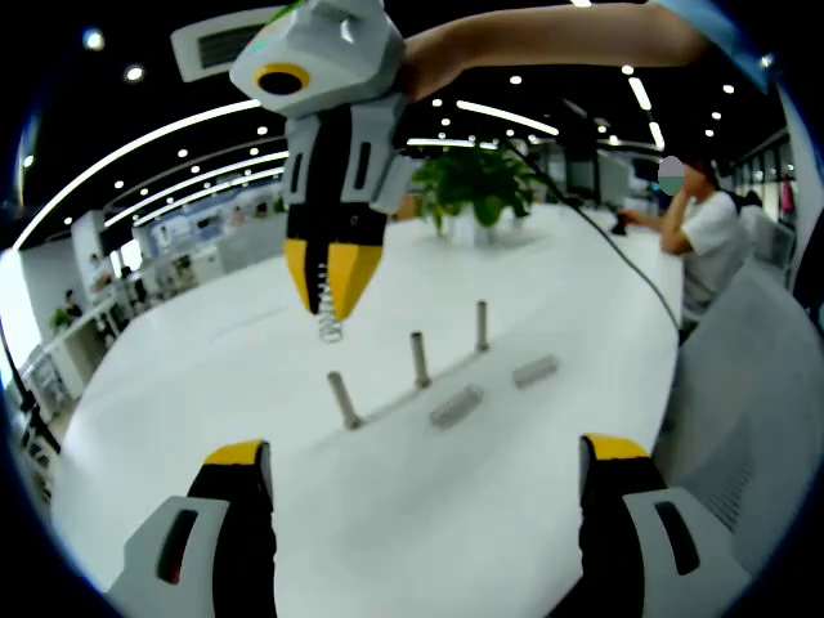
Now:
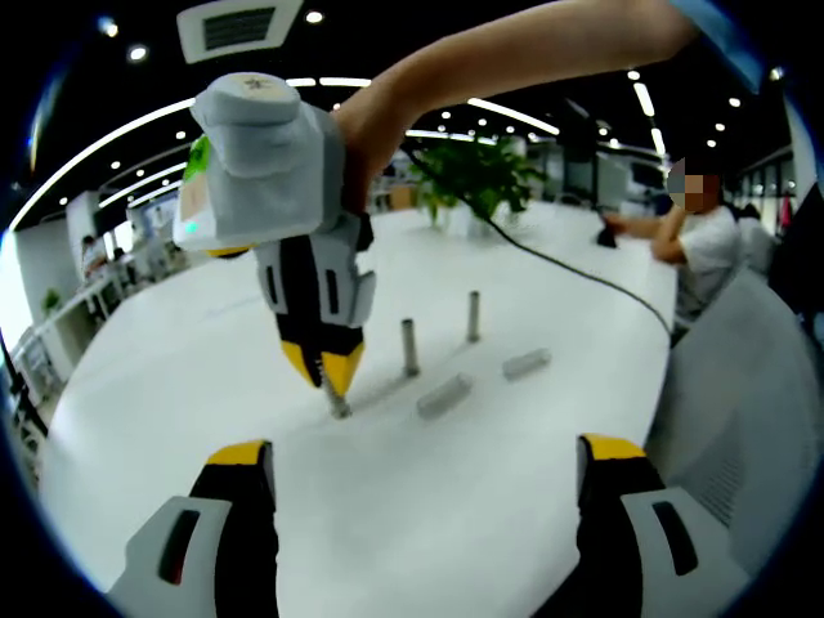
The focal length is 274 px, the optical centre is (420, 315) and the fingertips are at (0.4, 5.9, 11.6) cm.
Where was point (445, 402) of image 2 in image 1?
[455, 412]
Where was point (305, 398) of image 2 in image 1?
[316, 412]
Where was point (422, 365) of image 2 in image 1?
[433, 376]
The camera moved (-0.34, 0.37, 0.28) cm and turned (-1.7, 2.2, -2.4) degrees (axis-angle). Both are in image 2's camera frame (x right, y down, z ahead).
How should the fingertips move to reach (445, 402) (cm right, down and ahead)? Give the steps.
Same point in image 1: (455, 412)
Lens distortion: small
Corrected for the turn = (455, 412) rotated by (1.7, -2.2, 2.4) degrees = (440, 404)
Disparity in x = 440 - 445 = -5 px, too small to triangulate
Depth by eye ≈ 22.5 cm
Right of the camera ≈ 2.1 cm
Down from the camera ≈ 7.4 cm
Offset = (right, down, depth) - fingertips = (2.1, 7.4, 22.5) - (0.4, 5.9, 11.6) = (1.7, 1.5, 10.9) cm
Would closing now pinch that exact spot? no
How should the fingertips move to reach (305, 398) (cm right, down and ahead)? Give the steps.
Same point in image 1: (316, 412)
Lens distortion: small
Corrected for the turn = (316, 412) rotated by (1.7, -2.2, 2.4) degrees = (301, 400)
Disparity in x = 301 - 305 = -4 px, too small to triangulate
Depth by eye ≈ 23.6 cm
Right of the camera ≈ -10.9 cm
Down from the camera ≈ 7.9 cm
Offset = (right, down, depth) - fingertips = (-10.9, 7.9, 23.6) - (0.4, 5.9, 11.6) = (-11.3, 2.0, 12.0) cm
Would closing now pinch that exact spot? no
